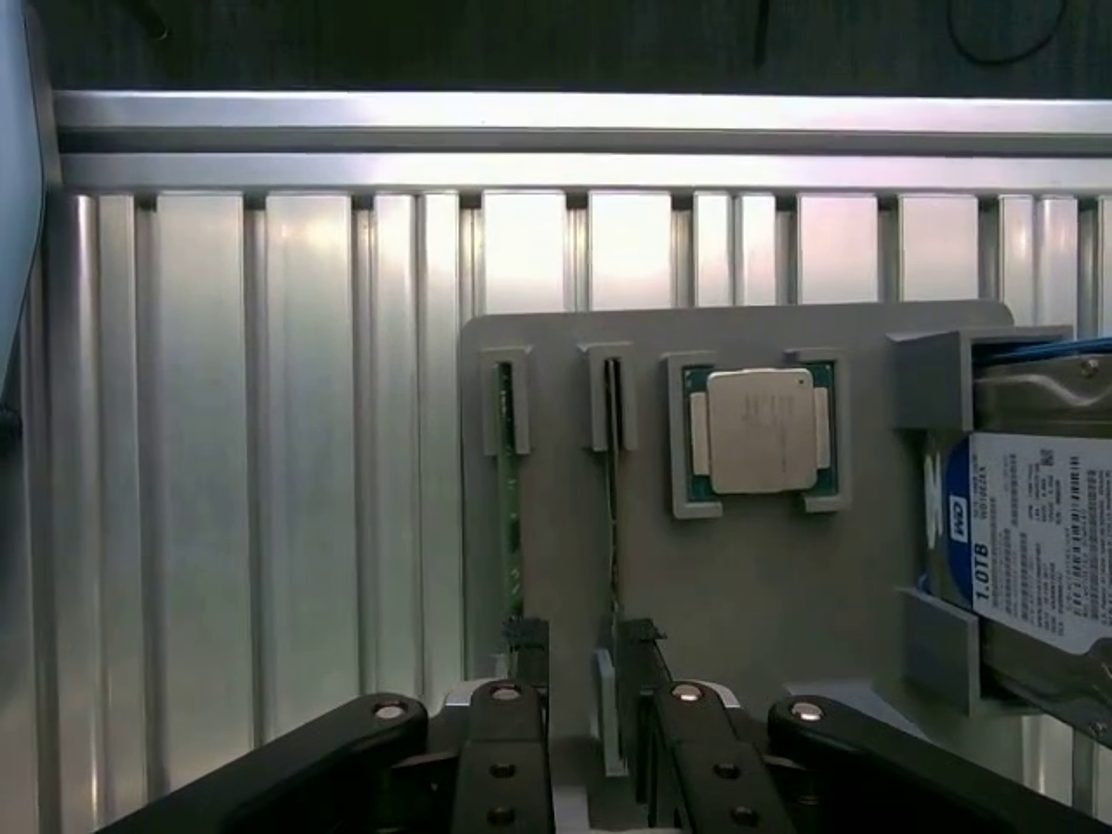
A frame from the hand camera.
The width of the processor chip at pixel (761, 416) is 4 centimeters.
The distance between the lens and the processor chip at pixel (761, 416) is 24 centimeters.
